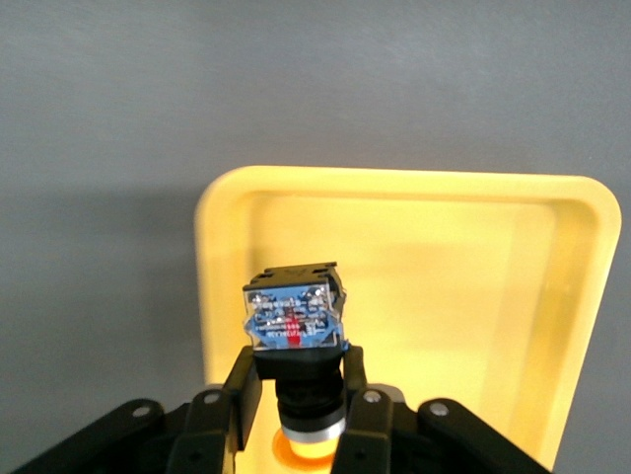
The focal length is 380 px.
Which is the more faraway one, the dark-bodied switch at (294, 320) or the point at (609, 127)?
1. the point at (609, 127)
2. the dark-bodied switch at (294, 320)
1.
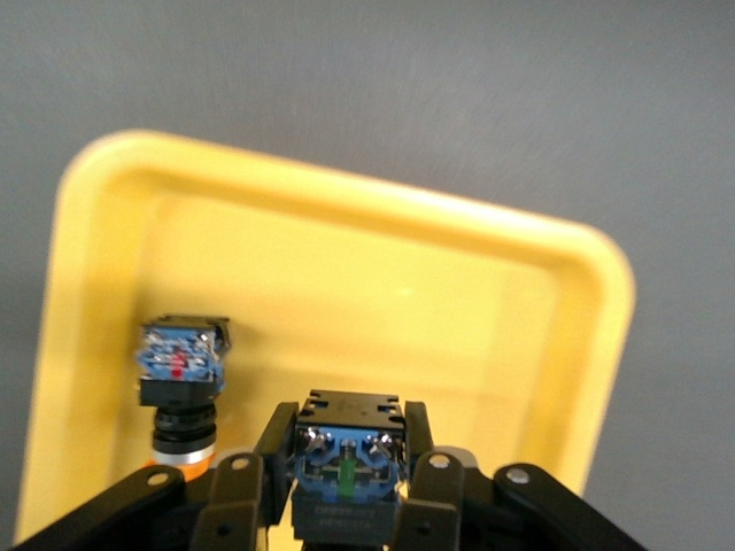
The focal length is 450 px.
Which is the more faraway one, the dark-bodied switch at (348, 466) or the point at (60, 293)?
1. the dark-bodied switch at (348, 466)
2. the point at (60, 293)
2.
